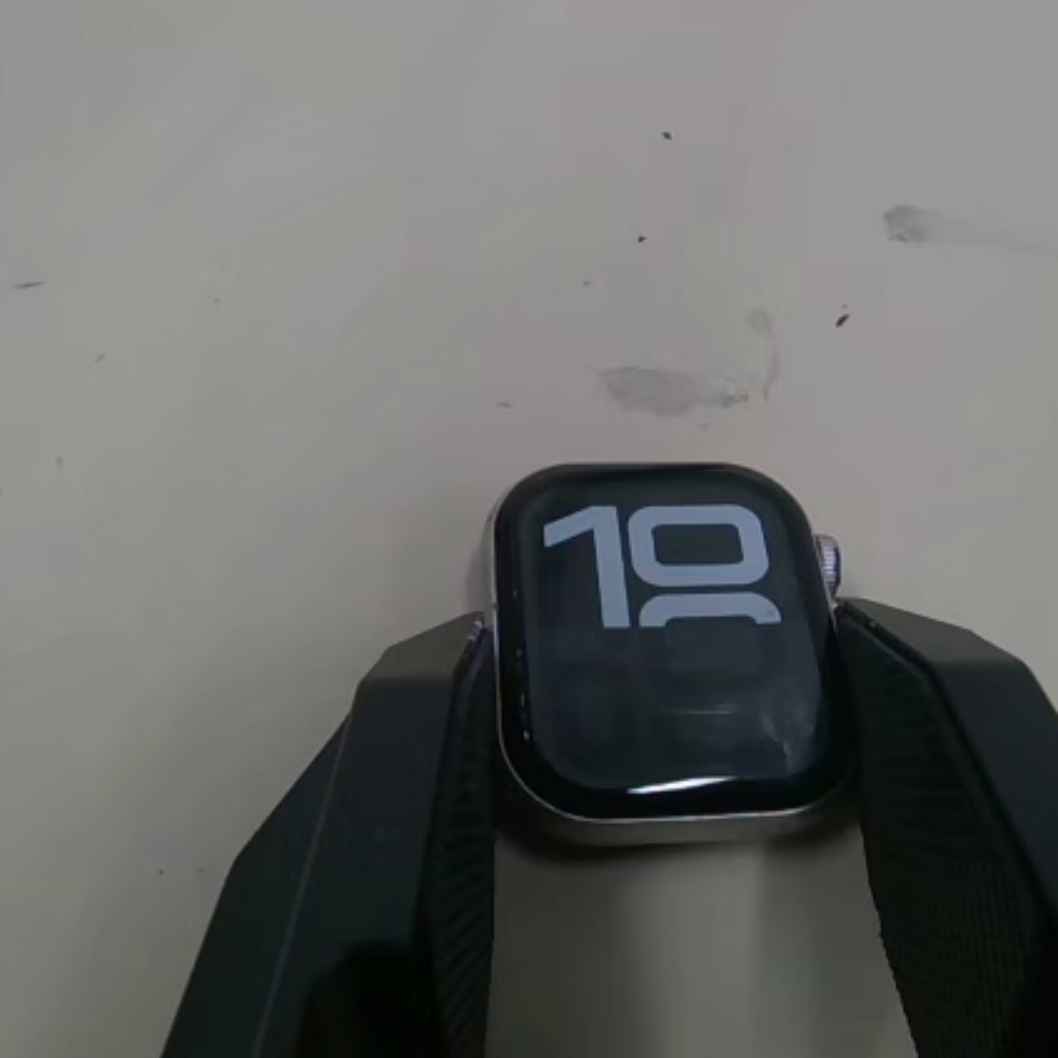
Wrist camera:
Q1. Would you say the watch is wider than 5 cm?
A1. no

